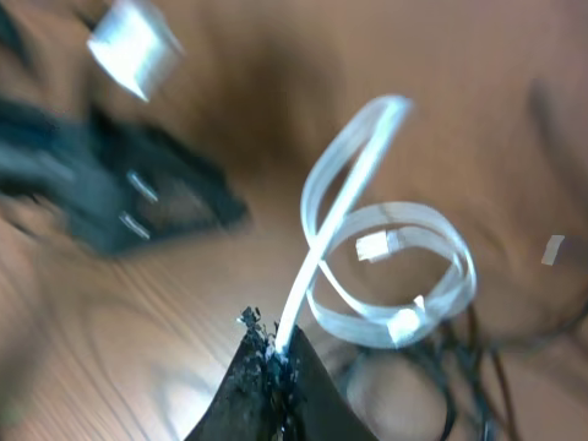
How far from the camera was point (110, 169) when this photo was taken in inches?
7.08

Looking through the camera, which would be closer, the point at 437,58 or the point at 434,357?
the point at 434,357

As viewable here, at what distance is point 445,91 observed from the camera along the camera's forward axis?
1.065 feet

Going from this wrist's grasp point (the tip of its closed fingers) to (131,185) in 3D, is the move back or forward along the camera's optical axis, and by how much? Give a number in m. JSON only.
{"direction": "forward", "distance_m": 0.093}

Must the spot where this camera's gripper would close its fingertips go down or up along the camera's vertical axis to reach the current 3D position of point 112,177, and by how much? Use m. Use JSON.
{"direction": "up", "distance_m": 0.055}

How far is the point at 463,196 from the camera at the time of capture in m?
0.299

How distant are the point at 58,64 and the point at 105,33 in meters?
0.334

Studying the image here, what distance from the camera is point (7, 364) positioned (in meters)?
0.368

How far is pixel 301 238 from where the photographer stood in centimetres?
32.3

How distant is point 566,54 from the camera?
0.307 m

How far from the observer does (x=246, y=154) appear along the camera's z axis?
357 millimetres

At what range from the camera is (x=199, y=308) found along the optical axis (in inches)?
13.00

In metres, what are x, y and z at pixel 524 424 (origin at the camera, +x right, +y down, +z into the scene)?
(0.141, 0.125, 0.254)

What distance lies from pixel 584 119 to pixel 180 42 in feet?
1.211

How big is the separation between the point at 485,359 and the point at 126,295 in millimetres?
291

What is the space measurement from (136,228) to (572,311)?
269 mm

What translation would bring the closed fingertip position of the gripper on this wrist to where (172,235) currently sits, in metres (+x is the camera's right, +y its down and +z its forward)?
(-0.057, -0.026, 0.110)

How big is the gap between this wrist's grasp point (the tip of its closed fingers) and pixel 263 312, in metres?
0.224

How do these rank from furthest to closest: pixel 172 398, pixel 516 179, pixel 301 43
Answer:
pixel 301 43
pixel 172 398
pixel 516 179

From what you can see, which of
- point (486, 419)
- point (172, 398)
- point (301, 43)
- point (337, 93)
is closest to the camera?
point (486, 419)

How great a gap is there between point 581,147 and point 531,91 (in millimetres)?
54

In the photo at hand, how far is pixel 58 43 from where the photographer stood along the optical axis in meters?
0.475

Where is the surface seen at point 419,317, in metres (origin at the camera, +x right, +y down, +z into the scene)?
(0.087, 0.068, 0.285)

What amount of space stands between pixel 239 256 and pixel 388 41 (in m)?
0.227

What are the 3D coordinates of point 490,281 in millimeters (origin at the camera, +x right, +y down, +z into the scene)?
(133, 41, 280)

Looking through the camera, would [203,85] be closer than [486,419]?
No

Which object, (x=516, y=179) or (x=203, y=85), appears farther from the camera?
(x=203, y=85)
